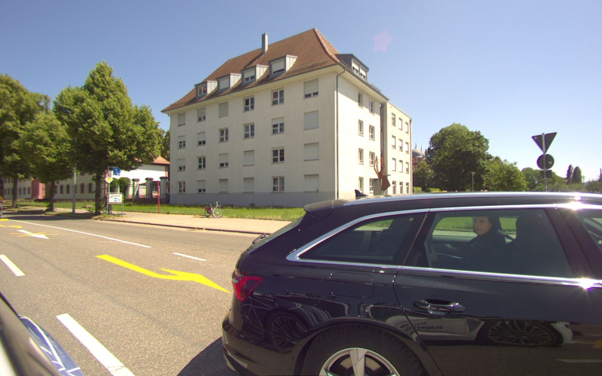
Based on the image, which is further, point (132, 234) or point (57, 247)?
point (132, 234)

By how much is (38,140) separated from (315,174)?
23.9 meters

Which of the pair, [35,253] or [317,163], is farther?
[317,163]

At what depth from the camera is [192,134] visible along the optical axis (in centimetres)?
3677

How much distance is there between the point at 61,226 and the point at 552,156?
23.3m

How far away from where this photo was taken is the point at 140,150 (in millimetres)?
23917

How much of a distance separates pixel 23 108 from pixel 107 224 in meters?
27.3

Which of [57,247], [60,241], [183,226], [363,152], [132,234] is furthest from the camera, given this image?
[363,152]

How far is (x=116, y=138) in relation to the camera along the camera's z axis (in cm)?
2360

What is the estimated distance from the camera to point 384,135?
3670 cm

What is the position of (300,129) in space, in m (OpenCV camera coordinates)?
(0.41, -5.02, 27.92)

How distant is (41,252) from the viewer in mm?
8161

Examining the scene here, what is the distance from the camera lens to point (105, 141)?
834 inches

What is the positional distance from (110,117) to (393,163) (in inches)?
1138

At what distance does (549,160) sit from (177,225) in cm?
1700

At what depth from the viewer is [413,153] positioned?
4485 cm

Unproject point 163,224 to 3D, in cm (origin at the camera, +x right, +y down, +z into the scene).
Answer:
(-757, 206, 1783)

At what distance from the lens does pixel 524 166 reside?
39.7 m

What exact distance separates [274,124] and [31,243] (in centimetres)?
2230

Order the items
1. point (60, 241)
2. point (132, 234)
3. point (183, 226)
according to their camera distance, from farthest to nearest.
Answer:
1. point (183, 226)
2. point (132, 234)
3. point (60, 241)

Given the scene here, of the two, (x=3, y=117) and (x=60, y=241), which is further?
(x=3, y=117)

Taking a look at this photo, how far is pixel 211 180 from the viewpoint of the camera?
1368 inches

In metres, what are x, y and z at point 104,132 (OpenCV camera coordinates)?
(-12.69, -3.54, 20.72)
